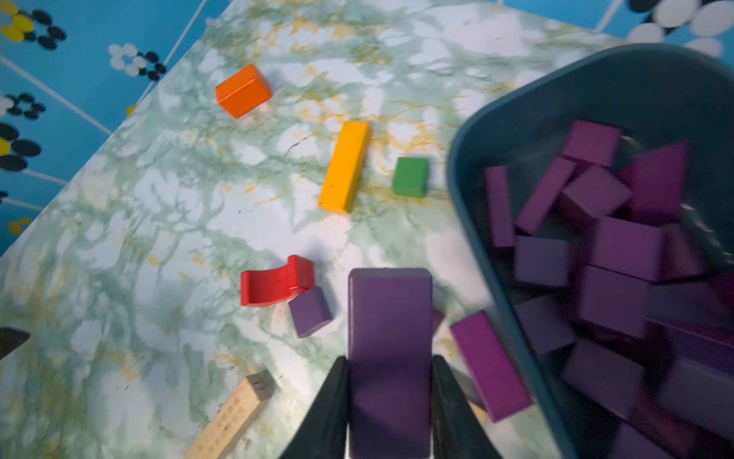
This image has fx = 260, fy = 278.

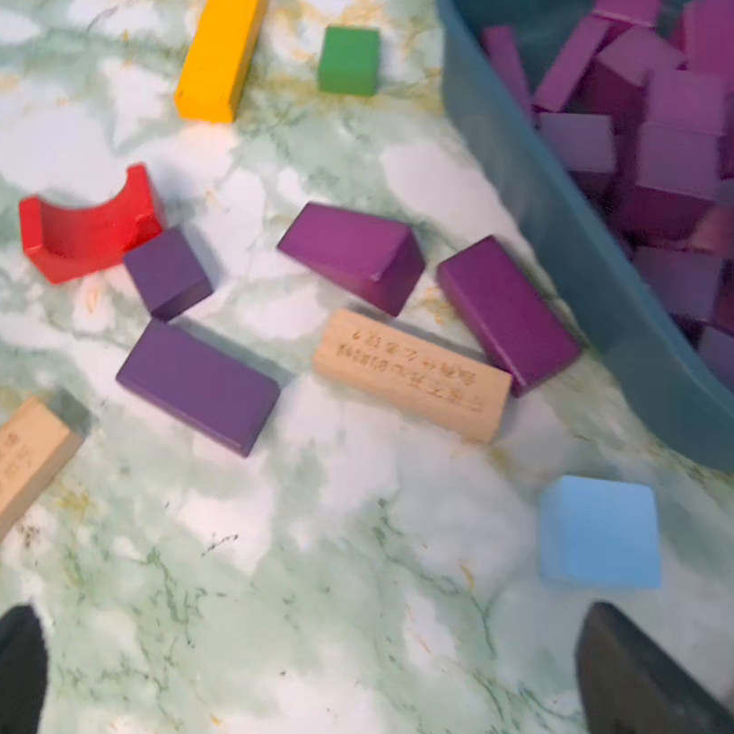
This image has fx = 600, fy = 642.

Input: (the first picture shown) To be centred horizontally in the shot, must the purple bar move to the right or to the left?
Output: Left.
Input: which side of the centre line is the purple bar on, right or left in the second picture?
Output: Right.
